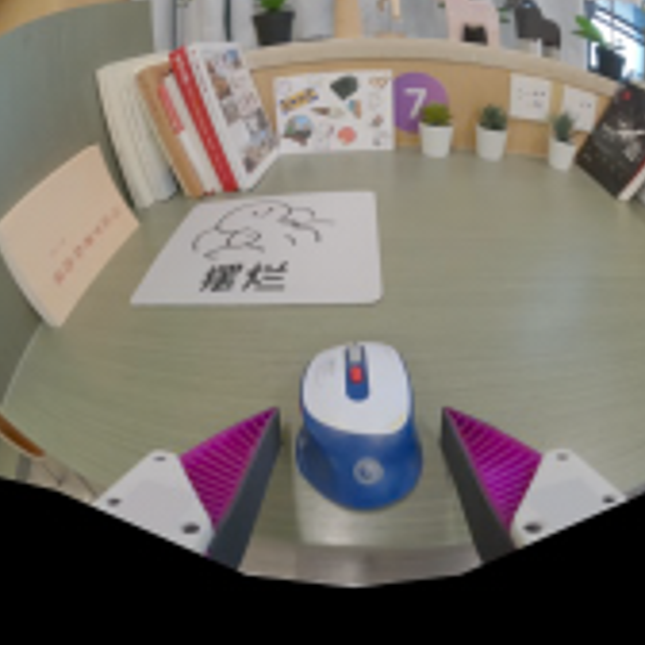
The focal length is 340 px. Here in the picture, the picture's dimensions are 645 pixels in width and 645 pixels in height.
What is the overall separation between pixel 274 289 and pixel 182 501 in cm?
23.7

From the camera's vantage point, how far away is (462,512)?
0.517 feet

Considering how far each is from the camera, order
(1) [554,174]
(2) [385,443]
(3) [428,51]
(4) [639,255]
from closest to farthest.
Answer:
(2) [385,443], (4) [639,255], (3) [428,51], (1) [554,174]

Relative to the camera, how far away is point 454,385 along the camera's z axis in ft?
0.713

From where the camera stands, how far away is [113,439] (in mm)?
210

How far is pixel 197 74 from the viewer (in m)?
0.335

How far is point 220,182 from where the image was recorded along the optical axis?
0.462 metres

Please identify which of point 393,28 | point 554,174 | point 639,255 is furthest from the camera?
point 393,28

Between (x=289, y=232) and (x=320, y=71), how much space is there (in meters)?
0.340

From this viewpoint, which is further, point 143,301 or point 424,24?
point 424,24

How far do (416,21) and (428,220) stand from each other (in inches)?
32.05

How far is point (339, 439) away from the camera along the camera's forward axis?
0.168 m

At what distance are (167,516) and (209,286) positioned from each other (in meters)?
0.269

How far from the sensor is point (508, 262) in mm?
296

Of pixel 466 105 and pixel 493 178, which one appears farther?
pixel 466 105

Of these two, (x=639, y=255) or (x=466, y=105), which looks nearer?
(x=639, y=255)

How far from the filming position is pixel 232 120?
1.356ft

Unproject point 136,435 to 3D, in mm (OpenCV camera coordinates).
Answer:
(-141, 88, 213)

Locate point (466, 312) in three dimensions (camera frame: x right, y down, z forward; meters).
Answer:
(0.118, -0.006, 0.260)

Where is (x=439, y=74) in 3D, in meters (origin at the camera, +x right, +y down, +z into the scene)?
(0.194, -0.420, 0.433)

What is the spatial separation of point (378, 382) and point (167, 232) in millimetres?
365

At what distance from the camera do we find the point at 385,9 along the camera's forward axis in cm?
56.1

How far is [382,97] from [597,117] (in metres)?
0.458
